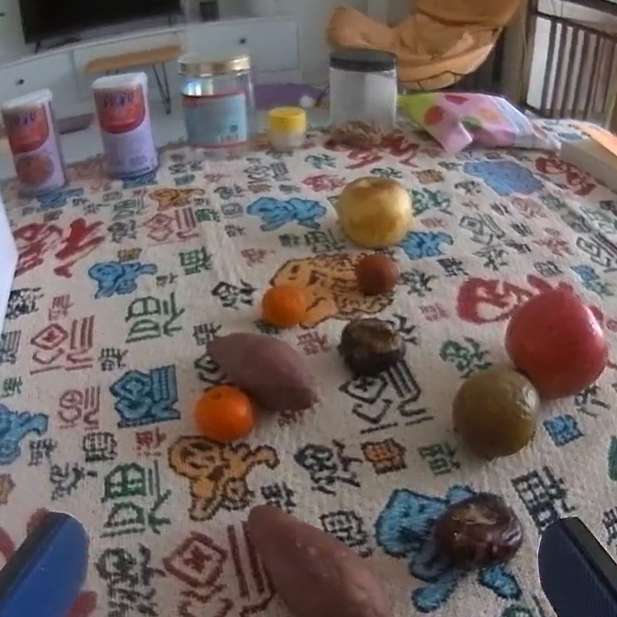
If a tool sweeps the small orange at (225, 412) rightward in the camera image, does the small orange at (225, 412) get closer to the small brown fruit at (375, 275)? yes
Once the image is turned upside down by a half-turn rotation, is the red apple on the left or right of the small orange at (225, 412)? left
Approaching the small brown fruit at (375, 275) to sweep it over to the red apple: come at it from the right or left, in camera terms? left
